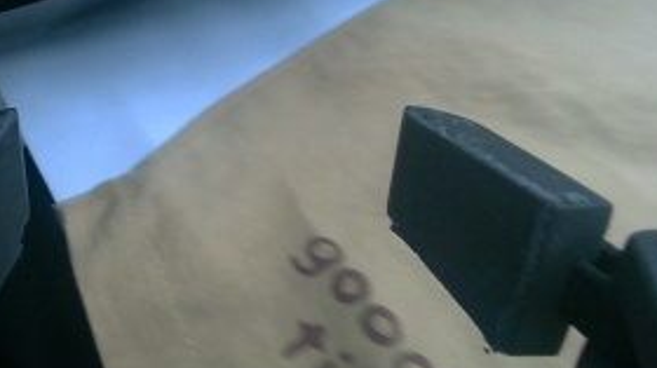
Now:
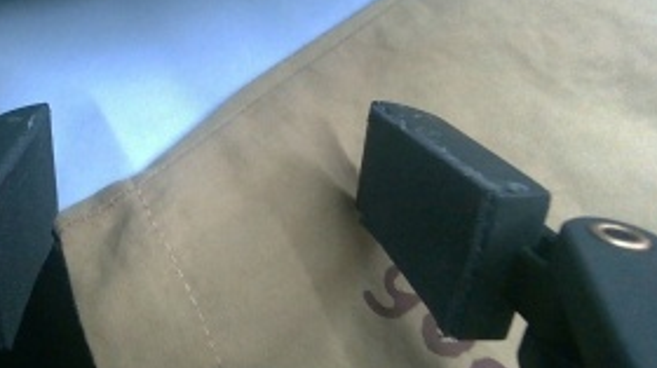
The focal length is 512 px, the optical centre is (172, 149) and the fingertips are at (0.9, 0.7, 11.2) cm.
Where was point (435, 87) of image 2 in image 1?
[359, 107]
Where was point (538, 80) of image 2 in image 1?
[440, 100]
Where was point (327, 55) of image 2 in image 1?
[275, 82]
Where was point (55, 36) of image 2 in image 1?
[70, 73]
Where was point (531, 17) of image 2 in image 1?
[436, 51]
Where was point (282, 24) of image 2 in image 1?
[237, 62]
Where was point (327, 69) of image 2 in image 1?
[274, 93]
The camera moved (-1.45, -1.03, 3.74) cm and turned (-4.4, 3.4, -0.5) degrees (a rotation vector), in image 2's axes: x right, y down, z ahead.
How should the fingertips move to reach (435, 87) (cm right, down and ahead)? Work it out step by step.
Same point in image 1: (359, 107)
Lens distortion: small
With the camera's turn undone = (359, 107) rotated by (4.4, -3.4, 0.5) degrees = (327, 70)
Shift in x = 327 − 435 = -108 px
Pixels from centre = 327 − 172 = 155 px
Depth = (focal length × move right − pixels from centre × move ahead) / shift = (512 × (-1.45) − 155 × 3.74) / (-108) = (-742.4 − 579.7) / (-108) = -1322.1 / (-108) = 12.2 cm
Right of the camera = (x − centre x) × depth / focal length = (435 − 172) × 12.2 / 512 = 6.3 cm
Down from the camera = (y − centre y) × depth / focal length = (87 − 149) × 12.2 / 512 = -1.5 cm
From the fingertips = (right, down, depth) − fingertips = (6.3, -1.5, 12.2) − (0.9, 0.7, 11.2) = (5.4, -2.2, 1.0) cm
Would closing now pinch that exact spot? no
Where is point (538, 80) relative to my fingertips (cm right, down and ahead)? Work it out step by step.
Same point in image 1: (440, 100)
Lens distortion: small
With the camera's turn undone = (440, 100) rotated by (4.4, -3.4, 0.5) degrees = (405, 64)
Shift in x = 405 − 538 = -133 px
Pixels from centre = 405 − 172 = 233 px
Depth = (focal length × move right − pixels from centre × move ahead) / shift = (512 × (-1.45) − 233 × 3.74) / (-133) = (-742.4 − 871.42) / (-133) = -1613.82 / (-133) = 12.1 cm
Right of the camera = (x − centre x) × depth / focal length = (538 − 172) × 12.1 / 512 = 8.6 cm
Down from the camera = (y − centre y) × depth / focal length = (80 − 149) × 12.1 / 512 = -1.6 cm
From the fingertips = (right, down, depth) − fingertips = (8.6, -1.6, 12.1) − (0.9, 0.7, 11.2) = (7.7, -2.3, 0.9) cm
Would closing now pinch that exact spot? no
